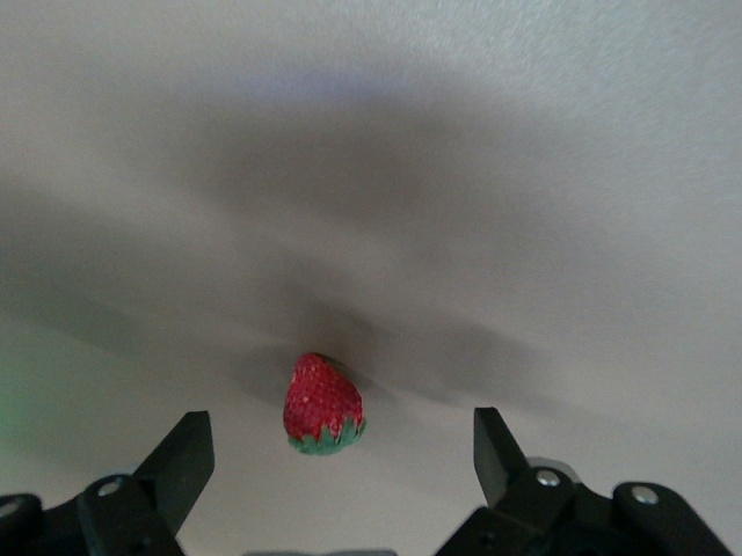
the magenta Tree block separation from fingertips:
No magenta Tree block in view.
